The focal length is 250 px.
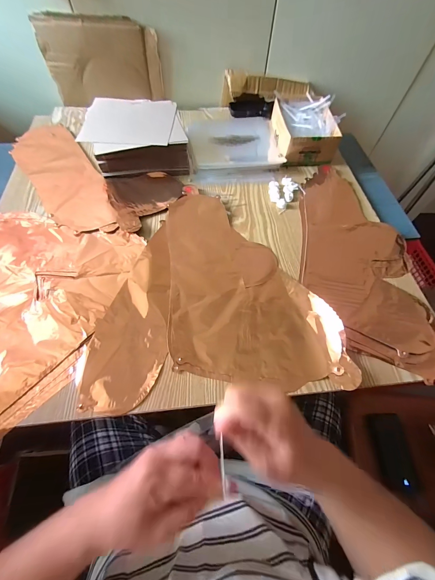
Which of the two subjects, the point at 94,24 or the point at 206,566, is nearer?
the point at 206,566

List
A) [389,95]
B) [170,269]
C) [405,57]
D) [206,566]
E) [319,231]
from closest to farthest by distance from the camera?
[206,566] < [170,269] < [319,231] < [405,57] < [389,95]

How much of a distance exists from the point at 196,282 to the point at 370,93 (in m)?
0.972

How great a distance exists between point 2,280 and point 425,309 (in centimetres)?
74.4

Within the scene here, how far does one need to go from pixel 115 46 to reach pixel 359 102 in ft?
2.676

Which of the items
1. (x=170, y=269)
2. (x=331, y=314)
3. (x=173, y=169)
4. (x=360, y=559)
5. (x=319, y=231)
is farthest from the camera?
(x=173, y=169)

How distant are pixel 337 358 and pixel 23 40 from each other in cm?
138.0

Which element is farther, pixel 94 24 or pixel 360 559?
pixel 94 24

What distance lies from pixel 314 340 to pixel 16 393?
17.36 inches

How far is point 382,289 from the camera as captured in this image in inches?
18.22

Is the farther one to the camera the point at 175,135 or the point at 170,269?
the point at 175,135

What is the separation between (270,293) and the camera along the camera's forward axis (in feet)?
1.448

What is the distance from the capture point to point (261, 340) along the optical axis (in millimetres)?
398

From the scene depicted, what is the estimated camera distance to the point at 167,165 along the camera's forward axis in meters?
0.575

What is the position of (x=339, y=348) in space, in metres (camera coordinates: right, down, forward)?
(0.185, 0.088, 0.378)

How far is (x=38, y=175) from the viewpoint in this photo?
0.566m

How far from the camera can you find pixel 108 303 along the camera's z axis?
0.419 m

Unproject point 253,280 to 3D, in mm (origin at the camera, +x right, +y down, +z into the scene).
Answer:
(66, -17, 454)

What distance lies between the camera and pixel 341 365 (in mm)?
368

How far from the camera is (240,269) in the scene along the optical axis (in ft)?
1.520

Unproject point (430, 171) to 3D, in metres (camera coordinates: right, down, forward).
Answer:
(0.876, -0.485, 1.026)

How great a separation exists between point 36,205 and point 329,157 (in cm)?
68.6

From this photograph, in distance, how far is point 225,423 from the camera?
205 millimetres
